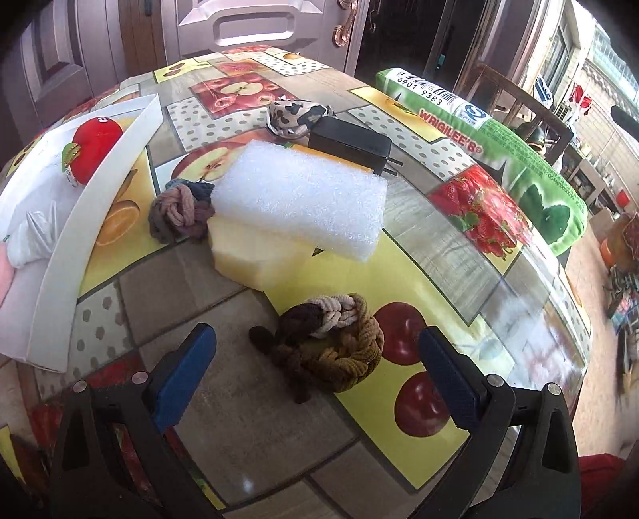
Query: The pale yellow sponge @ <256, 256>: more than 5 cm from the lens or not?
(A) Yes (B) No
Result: (A)
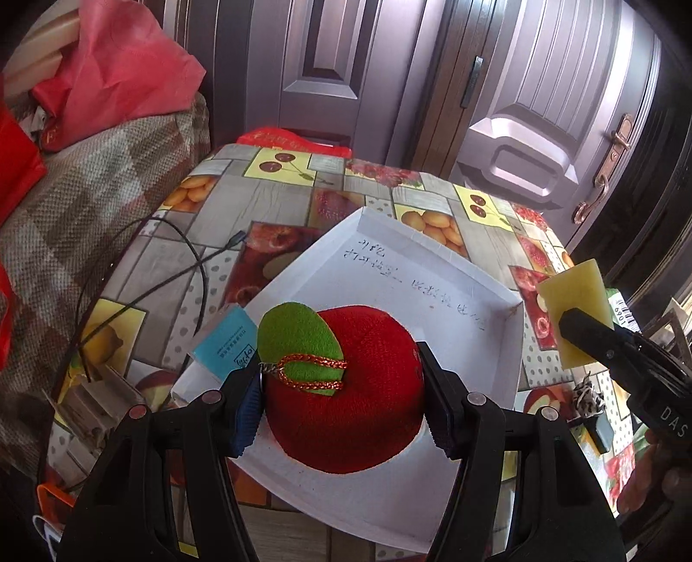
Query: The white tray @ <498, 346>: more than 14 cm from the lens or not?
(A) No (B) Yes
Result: (B)
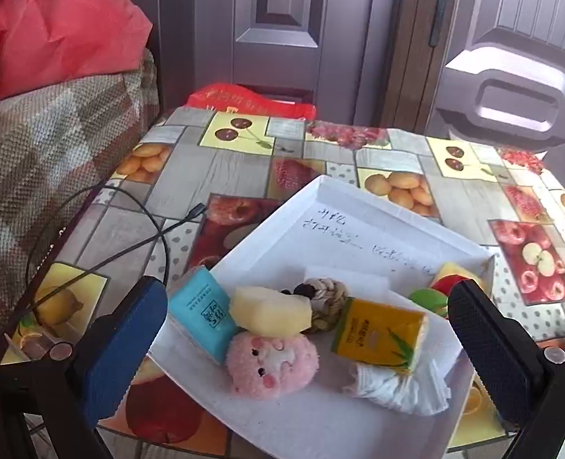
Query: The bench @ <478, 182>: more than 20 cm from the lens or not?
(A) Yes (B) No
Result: (A)
